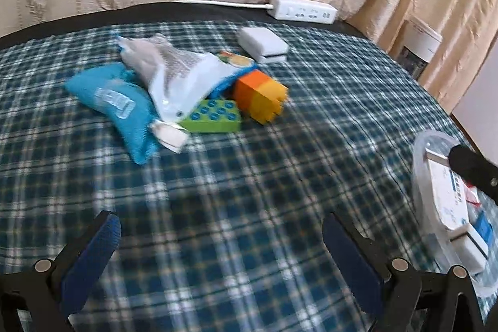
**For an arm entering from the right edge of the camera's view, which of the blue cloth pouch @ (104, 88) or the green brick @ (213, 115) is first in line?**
The green brick

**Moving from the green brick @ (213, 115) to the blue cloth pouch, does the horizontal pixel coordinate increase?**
No

